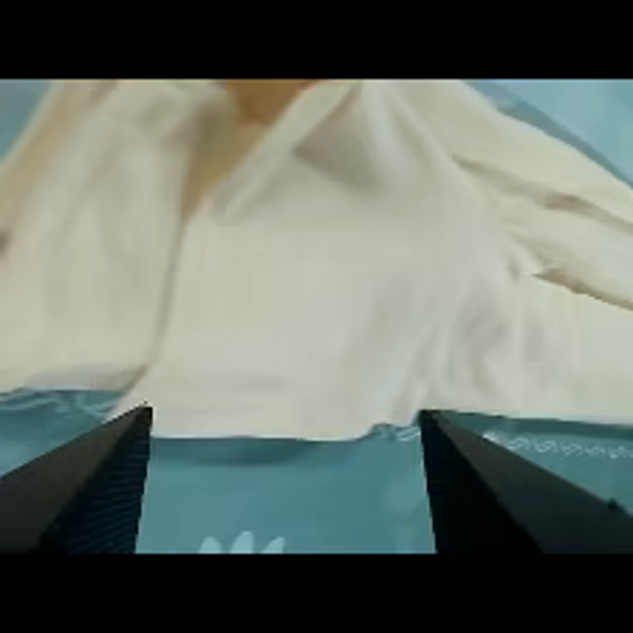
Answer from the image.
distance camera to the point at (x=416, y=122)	32.1 centimetres.
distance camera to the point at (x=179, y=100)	25.2 centimetres.
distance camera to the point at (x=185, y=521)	29.3 centimetres.
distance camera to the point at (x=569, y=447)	47.0 centimetres.
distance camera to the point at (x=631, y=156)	43.6 centimetres.
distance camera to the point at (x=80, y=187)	23.8 centimetres.
